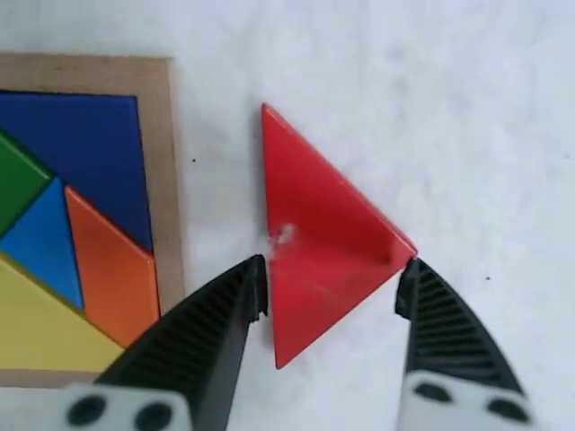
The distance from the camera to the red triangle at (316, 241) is 5.3 inches.
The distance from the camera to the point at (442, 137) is 5.0 inches.
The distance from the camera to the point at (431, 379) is 3.1 inches.
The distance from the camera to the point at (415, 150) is 5.1 inches.
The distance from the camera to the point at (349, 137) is 5.0 inches.
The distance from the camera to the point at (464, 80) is 4.7 inches.
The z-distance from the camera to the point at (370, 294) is 5.5 inches.
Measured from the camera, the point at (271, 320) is 6.0 inches away.
